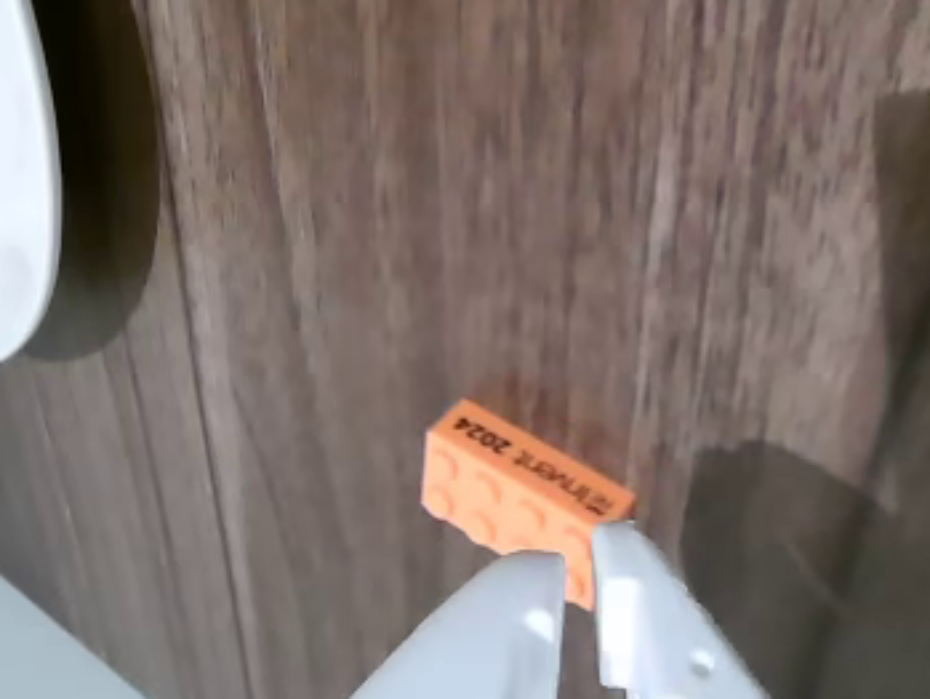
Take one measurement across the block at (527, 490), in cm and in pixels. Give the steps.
Real size ≈ 2.1 cm
Edges: (491, 549), (553, 449)
Size in the image = √((553 - 491)² + (549 - 449)²) = 118 px
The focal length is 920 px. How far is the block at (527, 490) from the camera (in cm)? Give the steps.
Distance from the camera = focal length × real size / size in the image = 920 × 2.1 / 118 = 16.4 cm
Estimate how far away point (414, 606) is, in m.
0.204
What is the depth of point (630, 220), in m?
0.132
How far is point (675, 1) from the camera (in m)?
0.116
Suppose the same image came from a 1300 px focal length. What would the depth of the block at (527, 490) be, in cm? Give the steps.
Distance from the camera = focal length × real size / size in the image = 1300 × 2.1 / 118 = 23.1 cm
